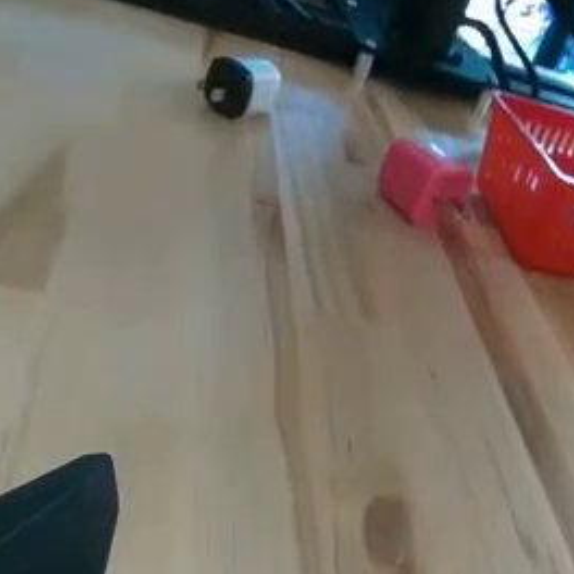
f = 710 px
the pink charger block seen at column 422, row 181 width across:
5 centimetres
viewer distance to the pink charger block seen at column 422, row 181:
37 centimetres
